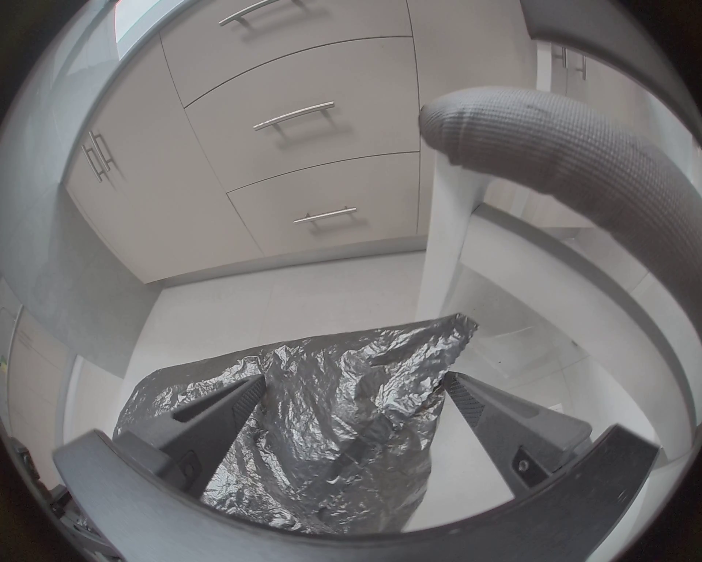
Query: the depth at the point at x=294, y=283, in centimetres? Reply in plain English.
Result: The point at x=294, y=283 sits 61.8 centimetres from the camera.
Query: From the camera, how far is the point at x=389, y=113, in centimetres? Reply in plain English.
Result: The point at x=389, y=113 is at a depth of 27.4 centimetres.
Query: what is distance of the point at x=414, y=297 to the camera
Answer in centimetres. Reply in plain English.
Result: The range from the camera to the point at x=414, y=297 is 51.1 centimetres.
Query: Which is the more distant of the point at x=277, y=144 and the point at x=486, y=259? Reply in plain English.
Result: Between the point at x=277, y=144 and the point at x=486, y=259, the greater distance from the camera belongs to the point at x=277, y=144.
